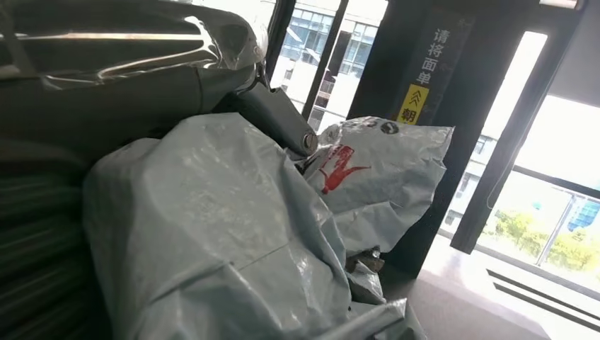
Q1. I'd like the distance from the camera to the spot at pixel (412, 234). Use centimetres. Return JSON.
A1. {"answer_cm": 36.3}

